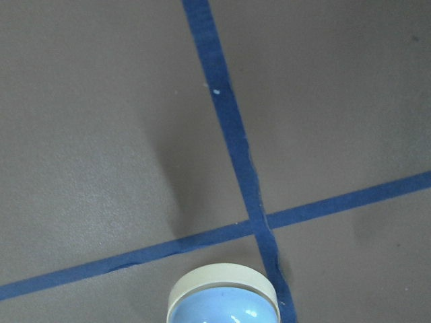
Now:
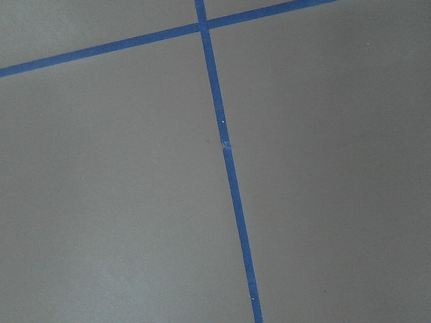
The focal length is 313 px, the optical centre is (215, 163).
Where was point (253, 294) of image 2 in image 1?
[218, 87]
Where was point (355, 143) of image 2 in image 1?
out of view
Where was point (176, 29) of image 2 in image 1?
out of view
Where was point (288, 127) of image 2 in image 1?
out of view
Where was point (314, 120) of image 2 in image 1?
out of view
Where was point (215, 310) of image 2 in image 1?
[128, 145]
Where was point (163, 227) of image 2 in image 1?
out of view
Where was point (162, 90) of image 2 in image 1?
out of view
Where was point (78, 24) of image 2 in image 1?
out of view
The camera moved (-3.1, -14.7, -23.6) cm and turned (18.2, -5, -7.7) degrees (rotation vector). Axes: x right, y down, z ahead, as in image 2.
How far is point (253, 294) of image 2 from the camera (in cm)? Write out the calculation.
Match in image 1: (218, 87)
Lens distortion: small
With the camera's turn undone = (218, 87) rotated by (-18.2, 5, 7.7) degrees = (248, 190)
Disparity in y = 190 − 294 = -104 px
Pixels from centre = 190 − 163 = 27 px
Depth = (focal length × move down − pixels from centre × move ahead) / disparity = (313 × (-14.7) − 27 × (-23.6)) / (-104) = (-4601.1 − (-637.2)) / (-104) = -3963.9 / (-104) = 38.1 cm
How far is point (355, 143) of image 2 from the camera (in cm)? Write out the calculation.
Match in image 1: out of view, so can't triangulate
Depth ≈ 35.1 cm
